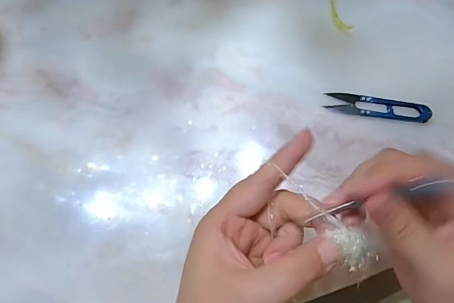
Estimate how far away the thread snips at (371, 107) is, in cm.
36.6
